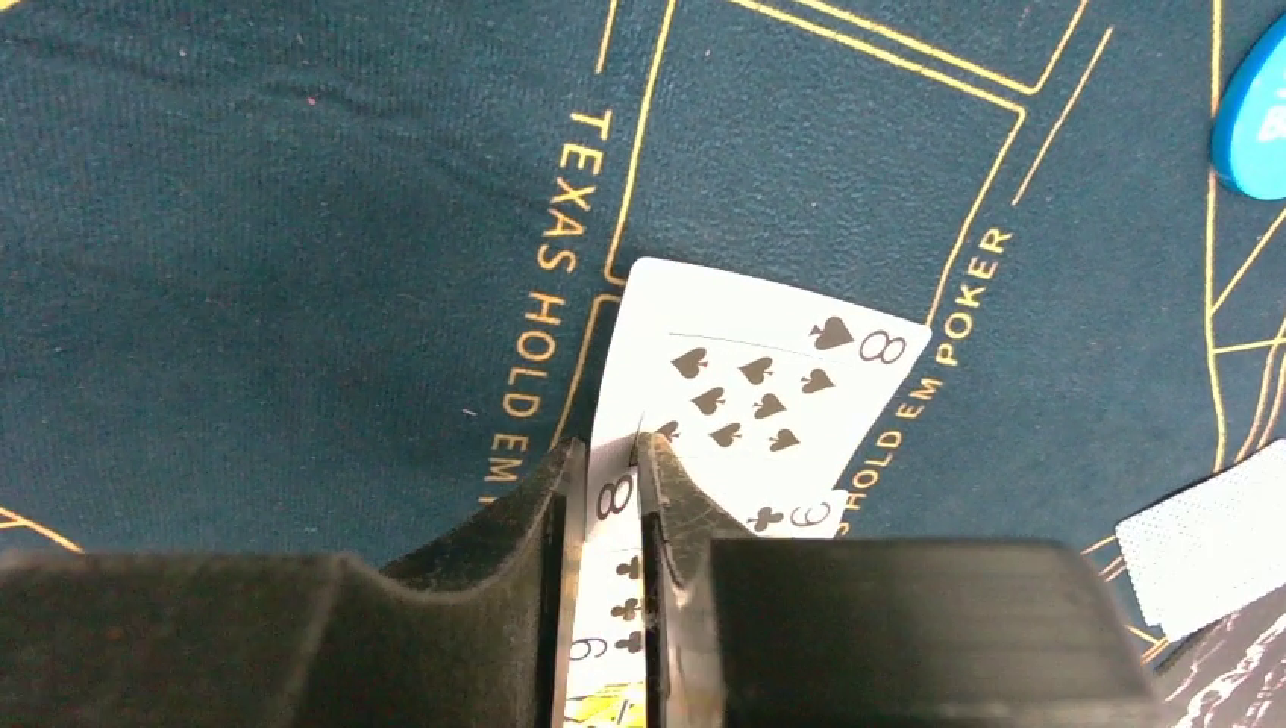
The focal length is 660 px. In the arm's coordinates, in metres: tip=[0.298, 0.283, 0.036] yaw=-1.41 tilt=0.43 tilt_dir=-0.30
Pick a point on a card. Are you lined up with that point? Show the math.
Card: at (1203, 545)
Going straight down, the gripper lands at: (602, 427)
Offset right in the picture ≈ 0.243 m
Offset up in the picture ≈ -0.100 m
Picture right, in the arm's axes = (cos(yaw), sin(yaw)) = (cos(-1.41), sin(-1.41)) = (0.160, -0.987)
Picture up, in the arm's axes = (-sin(yaw), cos(yaw)) = (0.987, 0.160)
Move = offset right × picture right + offset up × picture up = 0.243 × (0.160, -0.987) + (-0.100) × (0.987, 0.160) = (-0.060, -0.256) m
Goal = tip + move = (0.298, 0.283) + (-0.060, -0.256) = (0.238, 0.027) m
Length of the move = √((-0.060)² + (-0.256)²) = 0.263 m
Lined up (within 0.02 m)? 0.263 ≥ 0.02, so no
